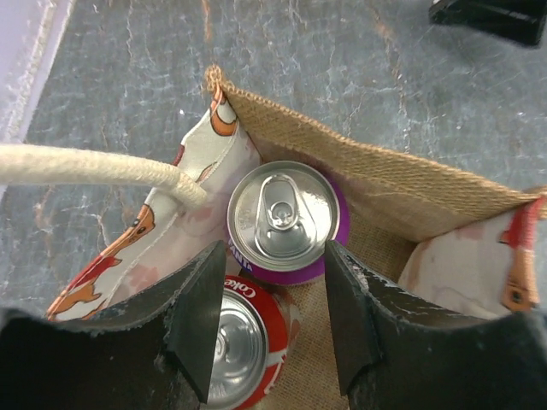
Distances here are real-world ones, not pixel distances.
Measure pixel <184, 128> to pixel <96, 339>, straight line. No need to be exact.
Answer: 11 inches
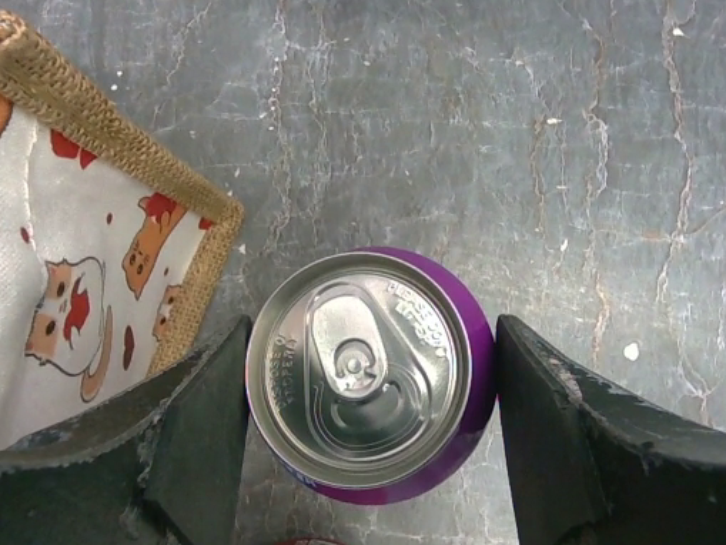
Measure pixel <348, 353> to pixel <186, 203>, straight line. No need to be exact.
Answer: 5 inches
